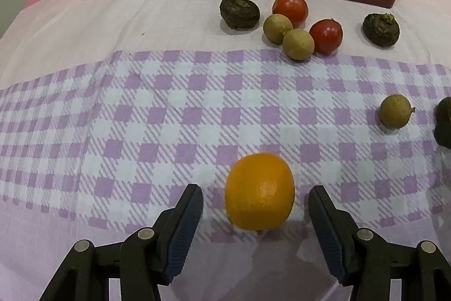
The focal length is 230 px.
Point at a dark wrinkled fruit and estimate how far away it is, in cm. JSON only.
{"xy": [239, 13], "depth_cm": 16.5}
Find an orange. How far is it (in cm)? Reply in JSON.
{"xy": [260, 183], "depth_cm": 9.9}
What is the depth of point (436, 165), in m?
0.13
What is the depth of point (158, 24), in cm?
18.5
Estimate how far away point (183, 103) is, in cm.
14.7
